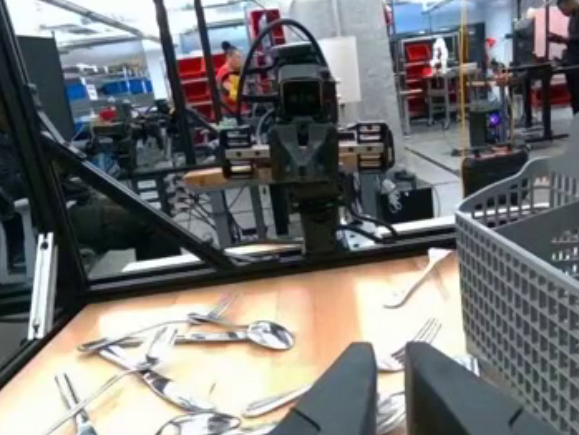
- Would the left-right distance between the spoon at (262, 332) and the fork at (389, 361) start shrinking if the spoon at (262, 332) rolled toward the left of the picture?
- No.
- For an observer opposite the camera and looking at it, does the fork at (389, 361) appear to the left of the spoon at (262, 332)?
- Yes.
